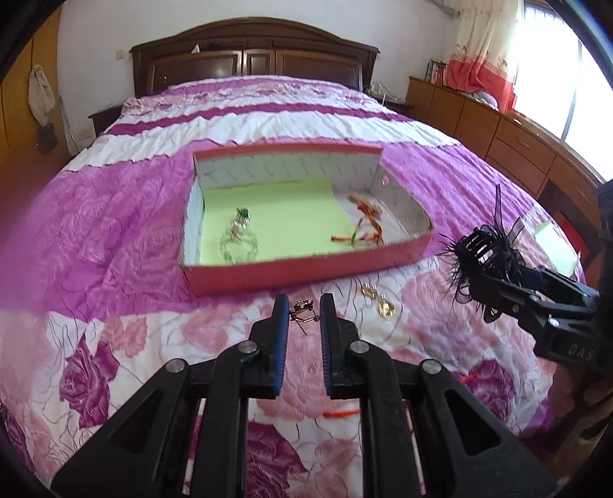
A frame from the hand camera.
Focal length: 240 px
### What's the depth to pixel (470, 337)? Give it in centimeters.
19.2 cm

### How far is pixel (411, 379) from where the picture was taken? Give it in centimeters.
6.3 cm

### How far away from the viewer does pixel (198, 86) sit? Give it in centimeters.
109.7 cm

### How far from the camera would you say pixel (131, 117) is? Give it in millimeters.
765 mm

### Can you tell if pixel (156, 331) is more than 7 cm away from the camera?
yes

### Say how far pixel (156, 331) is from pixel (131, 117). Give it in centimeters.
112.1 cm

